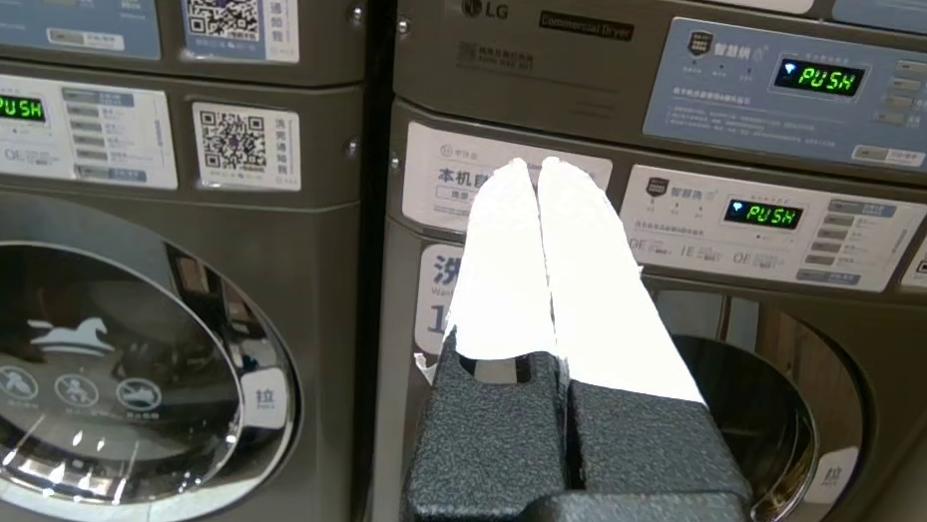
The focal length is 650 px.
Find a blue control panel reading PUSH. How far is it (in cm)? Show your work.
Location: (760, 91)
Endpoints: (816, 160), (834, 40)
Apparent span = √((834 − 816)² + (160 − 40)²) = 121 px
Real span ≈ 10.7 cm
Depth = focal length × real span ÷ apparent span = 650 × 10.7 ÷ 121 = 57.5 cm
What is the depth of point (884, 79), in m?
0.535
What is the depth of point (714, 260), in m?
0.636
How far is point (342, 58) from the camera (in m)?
0.599
